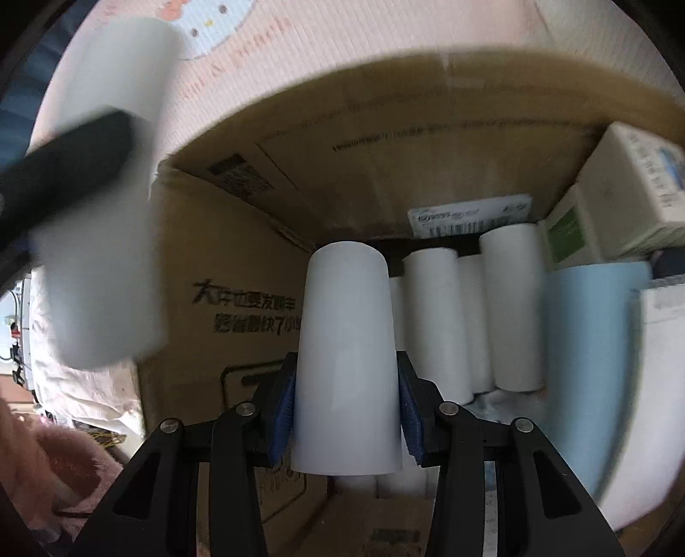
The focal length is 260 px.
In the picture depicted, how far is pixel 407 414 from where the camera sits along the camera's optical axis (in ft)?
0.270

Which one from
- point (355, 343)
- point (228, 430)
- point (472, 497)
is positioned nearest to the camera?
point (472, 497)

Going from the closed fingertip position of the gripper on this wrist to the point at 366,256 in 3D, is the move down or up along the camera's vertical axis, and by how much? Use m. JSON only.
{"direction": "up", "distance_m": 0.052}

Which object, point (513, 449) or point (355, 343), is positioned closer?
point (513, 449)

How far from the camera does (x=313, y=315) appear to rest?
0.110m

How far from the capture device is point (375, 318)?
0.107 metres

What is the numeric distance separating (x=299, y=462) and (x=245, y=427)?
0.095ft

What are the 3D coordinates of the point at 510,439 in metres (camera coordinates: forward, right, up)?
(0.057, 0.050, -0.045)

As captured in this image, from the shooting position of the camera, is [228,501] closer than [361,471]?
Yes

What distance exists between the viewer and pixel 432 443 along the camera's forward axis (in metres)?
0.064

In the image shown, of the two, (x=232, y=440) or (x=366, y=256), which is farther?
(x=366, y=256)

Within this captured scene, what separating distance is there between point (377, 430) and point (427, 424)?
20mm

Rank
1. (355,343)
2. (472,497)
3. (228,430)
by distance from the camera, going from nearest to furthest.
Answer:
(472,497) < (228,430) < (355,343)

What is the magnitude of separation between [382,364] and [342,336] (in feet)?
0.061

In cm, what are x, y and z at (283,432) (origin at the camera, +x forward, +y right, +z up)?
(7.7, -2.0, -4.8)

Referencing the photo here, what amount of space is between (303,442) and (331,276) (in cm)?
7.1

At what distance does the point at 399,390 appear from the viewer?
3.73 inches

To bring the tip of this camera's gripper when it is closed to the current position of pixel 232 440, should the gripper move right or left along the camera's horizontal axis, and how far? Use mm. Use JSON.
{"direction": "left", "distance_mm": 32}

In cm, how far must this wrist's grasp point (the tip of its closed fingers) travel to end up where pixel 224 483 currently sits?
9.0

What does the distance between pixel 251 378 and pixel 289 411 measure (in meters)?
0.065

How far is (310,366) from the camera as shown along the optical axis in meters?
0.097

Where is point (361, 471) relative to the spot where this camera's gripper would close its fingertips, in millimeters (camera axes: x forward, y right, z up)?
(-55, 5, -26)

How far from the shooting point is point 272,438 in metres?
0.067

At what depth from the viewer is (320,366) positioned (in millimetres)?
95

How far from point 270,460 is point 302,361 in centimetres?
4.4

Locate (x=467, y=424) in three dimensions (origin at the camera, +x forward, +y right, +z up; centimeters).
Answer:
(6.4, 3.7, -4.0)

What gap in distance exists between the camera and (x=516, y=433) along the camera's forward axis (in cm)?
5.7
